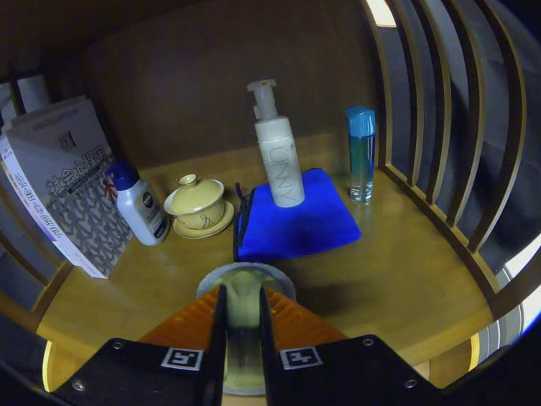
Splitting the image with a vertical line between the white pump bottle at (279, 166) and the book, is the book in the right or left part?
Left.
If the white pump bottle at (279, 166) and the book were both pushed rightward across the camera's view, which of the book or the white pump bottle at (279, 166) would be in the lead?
The white pump bottle.
